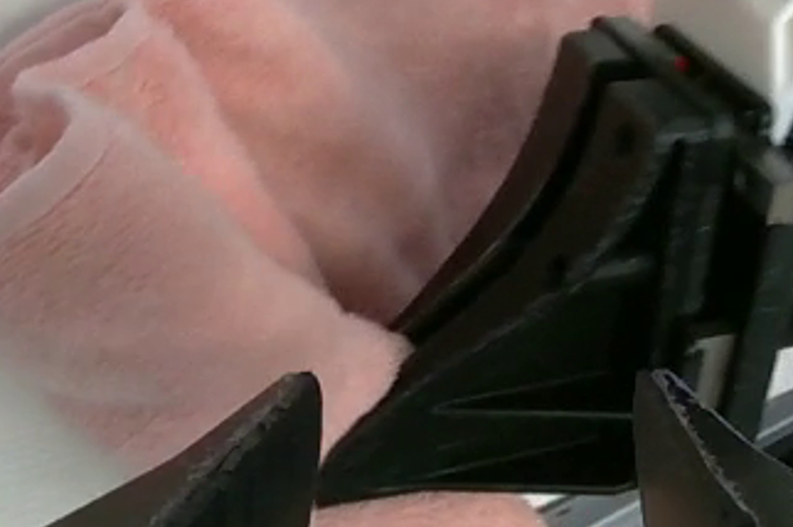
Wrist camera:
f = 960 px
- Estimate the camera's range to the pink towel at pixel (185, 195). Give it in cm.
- 17.9 cm
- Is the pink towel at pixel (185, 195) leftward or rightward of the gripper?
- left
